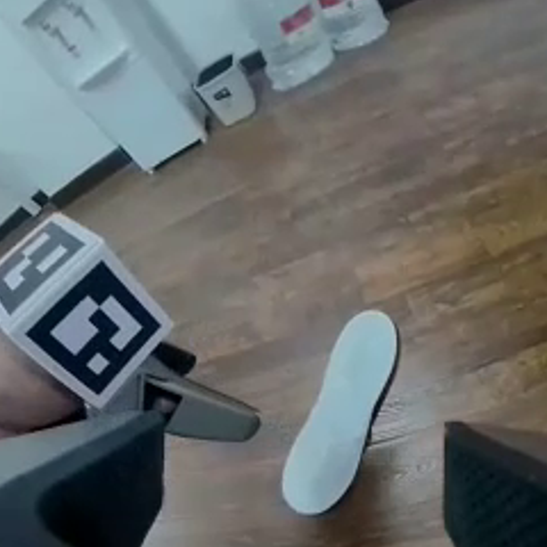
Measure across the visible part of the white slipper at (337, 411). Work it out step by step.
Real span ~ 10.8 cm
Edges: (315, 403), (371, 424)
Apparent span = sqrt((371 - 315)**2 + (424 - 403)**2) = 60 px
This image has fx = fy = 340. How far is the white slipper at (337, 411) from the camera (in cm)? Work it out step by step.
Distance from the camera = focal length * real span / apparent span = 340 * 10.8 / 60 = 61.2 cm
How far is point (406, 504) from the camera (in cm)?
46.9
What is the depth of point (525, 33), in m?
0.975
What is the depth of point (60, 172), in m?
1.614
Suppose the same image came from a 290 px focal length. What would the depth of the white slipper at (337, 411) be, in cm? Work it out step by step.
Distance from the camera = focal length * real span / apparent span = 290 * 10.8 / 60 = 52.2 cm
